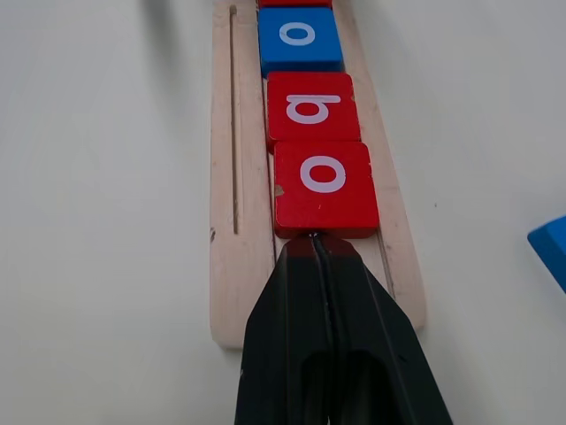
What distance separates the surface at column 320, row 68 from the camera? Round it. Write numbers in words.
Fourteen centimetres.
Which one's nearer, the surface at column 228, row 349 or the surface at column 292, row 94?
The surface at column 228, row 349.
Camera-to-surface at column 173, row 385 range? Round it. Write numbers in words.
Ten centimetres.
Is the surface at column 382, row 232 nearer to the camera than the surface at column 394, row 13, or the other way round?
The surface at column 382, row 232.
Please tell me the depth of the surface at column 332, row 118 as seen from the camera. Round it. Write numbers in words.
Twelve centimetres.
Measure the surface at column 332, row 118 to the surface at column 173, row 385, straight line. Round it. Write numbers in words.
Ten centimetres.
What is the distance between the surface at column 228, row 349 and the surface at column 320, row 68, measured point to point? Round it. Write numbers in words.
Eleven centimetres.
